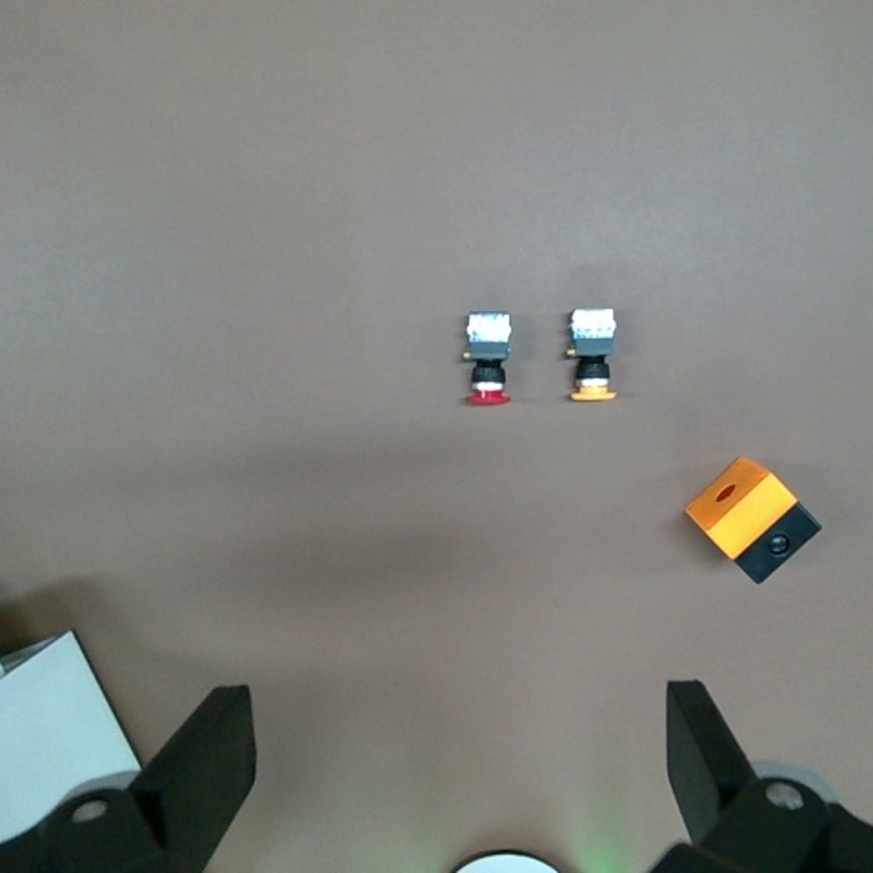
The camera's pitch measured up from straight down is 11°.
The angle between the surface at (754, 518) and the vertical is 84°.
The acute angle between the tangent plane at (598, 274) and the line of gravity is 90°.
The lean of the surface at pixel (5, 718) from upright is 0°.
